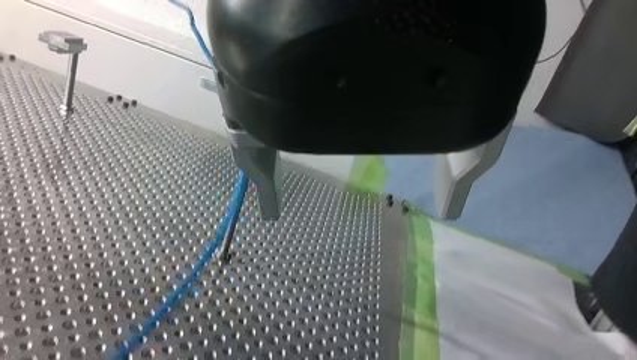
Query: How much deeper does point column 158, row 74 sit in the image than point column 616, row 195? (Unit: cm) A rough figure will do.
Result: Approx. 25 cm
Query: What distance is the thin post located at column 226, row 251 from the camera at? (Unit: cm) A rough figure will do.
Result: Approx. 47 cm
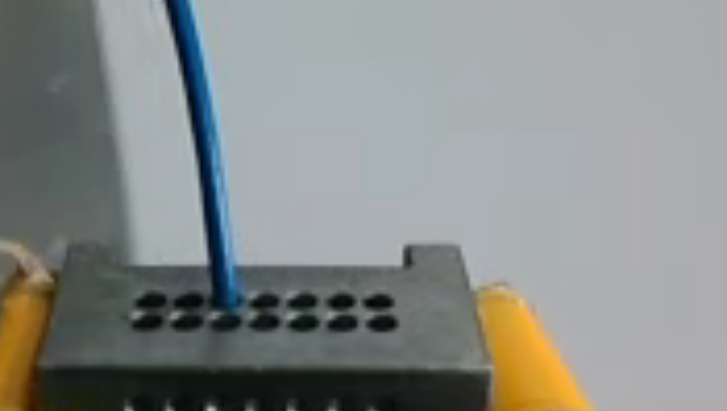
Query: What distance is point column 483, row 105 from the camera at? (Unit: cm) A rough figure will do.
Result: Approx. 39 cm
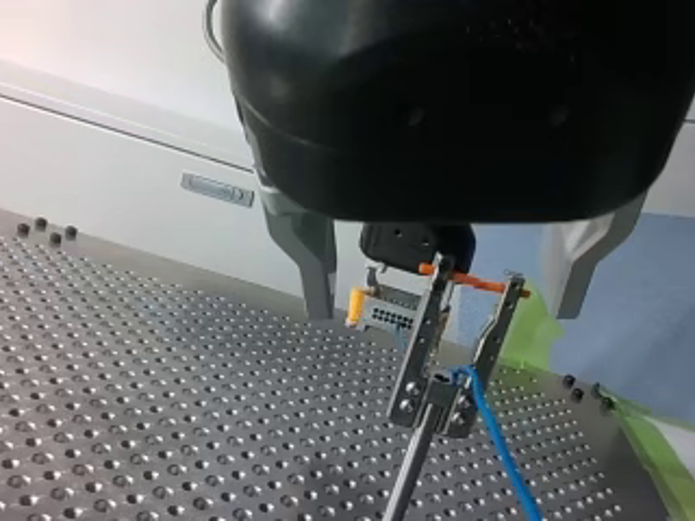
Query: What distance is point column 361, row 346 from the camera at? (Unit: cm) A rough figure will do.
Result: Approx. 57 cm
